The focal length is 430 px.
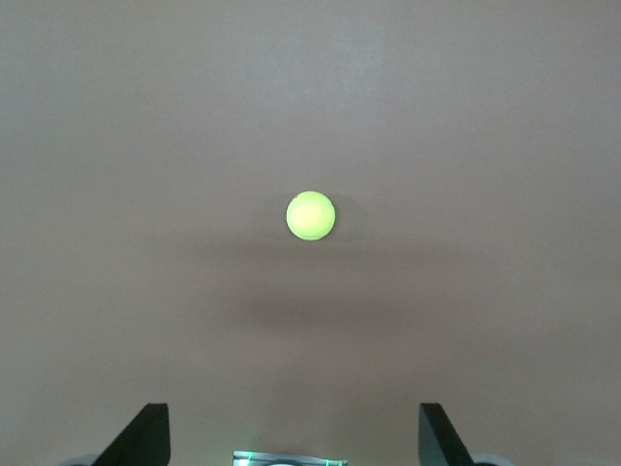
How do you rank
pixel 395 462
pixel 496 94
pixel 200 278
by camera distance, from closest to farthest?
pixel 496 94 → pixel 200 278 → pixel 395 462

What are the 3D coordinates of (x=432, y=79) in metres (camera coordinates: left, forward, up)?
(-0.158, 0.552, 0.199)

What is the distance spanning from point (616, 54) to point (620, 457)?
62.1 centimetres

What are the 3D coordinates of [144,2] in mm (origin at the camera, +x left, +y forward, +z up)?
(210, 550, 291)

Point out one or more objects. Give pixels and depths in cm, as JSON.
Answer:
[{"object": "ball", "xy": [311, 217], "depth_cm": 55.8}]

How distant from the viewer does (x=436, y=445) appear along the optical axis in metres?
0.121

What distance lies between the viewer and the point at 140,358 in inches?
26.19

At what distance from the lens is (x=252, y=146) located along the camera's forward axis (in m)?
0.584

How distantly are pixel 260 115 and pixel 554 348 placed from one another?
0.553m

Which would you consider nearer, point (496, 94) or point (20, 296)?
point (496, 94)

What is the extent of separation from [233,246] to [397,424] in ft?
1.273

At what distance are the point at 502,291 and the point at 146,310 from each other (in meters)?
0.533

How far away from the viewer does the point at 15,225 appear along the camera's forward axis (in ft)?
2.055

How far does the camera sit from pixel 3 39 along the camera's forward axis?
22.42 inches

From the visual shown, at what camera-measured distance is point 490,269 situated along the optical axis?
1.983 ft

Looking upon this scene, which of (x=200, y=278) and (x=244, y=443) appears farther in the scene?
(x=244, y=443)

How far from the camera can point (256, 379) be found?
2.177 ft

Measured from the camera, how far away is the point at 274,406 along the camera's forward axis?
0.673 metres
